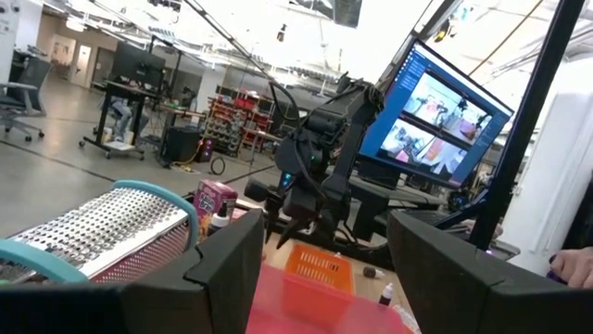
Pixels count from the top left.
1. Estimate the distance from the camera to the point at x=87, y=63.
14.5 ft
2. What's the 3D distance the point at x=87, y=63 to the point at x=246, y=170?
9.8 ft
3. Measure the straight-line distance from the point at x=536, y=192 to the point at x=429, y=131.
8.7 ft
